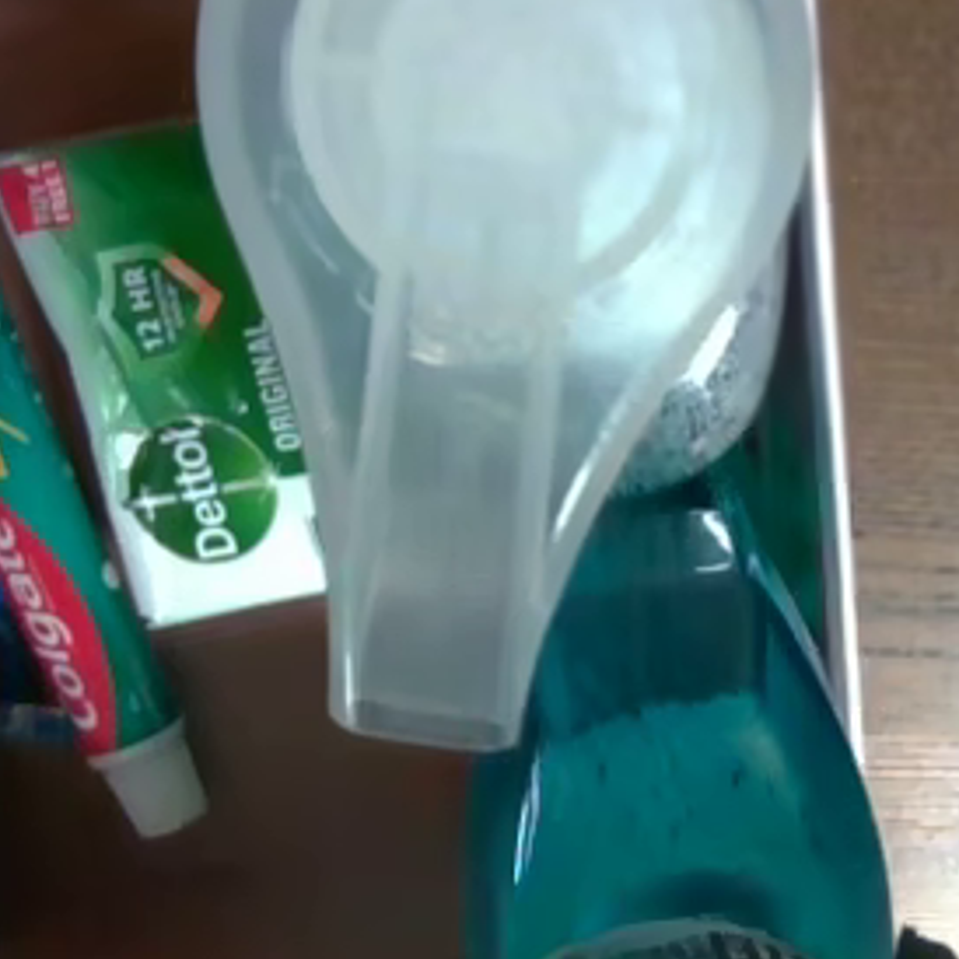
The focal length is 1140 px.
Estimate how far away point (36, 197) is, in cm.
19.2
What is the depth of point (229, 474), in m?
0.209
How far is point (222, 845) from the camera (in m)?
0.270
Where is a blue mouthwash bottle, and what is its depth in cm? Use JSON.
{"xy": [677, 894], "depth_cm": 8.4}
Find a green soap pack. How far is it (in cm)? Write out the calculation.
Position in the image: (110, 204)
Endpoints: (88, 140), (251, 606)
Size in pixels = sqrt((251 - 88)**2 + (606 - 140)**2) = 494 px
True size ~ 8.6 cm
Distance from the camera = focal length * true size / size in pixels = 1140 * 8.6 / 494 = 19.8 cm
